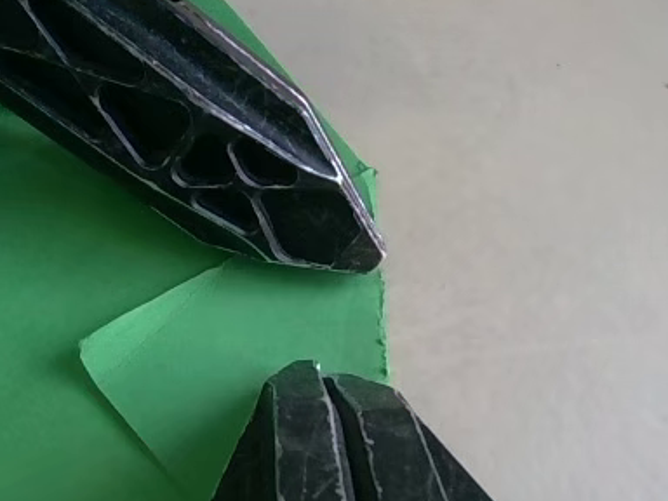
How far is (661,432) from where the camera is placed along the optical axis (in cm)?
11.8

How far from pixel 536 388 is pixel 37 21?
9.8cm

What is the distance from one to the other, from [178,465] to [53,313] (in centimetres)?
3.2

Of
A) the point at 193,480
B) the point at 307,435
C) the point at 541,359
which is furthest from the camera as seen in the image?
the point at 541,359

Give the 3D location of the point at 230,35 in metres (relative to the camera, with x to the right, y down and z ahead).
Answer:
(-0.016, -0.032, 0.103)

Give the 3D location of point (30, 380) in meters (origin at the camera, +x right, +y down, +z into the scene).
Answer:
(-0.045, 0.019, 0.097)

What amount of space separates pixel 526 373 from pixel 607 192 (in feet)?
0.191

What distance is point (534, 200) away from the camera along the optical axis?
0.149 m

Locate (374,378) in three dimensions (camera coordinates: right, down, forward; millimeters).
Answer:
(6, 21, 111)

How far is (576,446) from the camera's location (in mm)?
112

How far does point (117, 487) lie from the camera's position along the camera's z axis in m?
0.090

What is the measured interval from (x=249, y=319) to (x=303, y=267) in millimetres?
13

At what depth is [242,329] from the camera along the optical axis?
0.360 feet

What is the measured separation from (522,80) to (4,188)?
0.415ft

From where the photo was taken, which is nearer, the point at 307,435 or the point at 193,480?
the point at 307,435

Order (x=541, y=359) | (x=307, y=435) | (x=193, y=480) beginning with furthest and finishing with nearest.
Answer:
(x=541, y=359) → (x=193, y=480) → (x=307, y=435)

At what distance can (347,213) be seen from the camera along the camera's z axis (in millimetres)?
109

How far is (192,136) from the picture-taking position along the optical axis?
101 millimetres

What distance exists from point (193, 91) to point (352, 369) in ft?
0.163

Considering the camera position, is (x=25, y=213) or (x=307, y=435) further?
(x=25, y=213)

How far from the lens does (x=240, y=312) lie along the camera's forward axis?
0.112 metres

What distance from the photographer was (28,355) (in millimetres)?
99

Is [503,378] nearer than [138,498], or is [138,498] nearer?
[138,498]
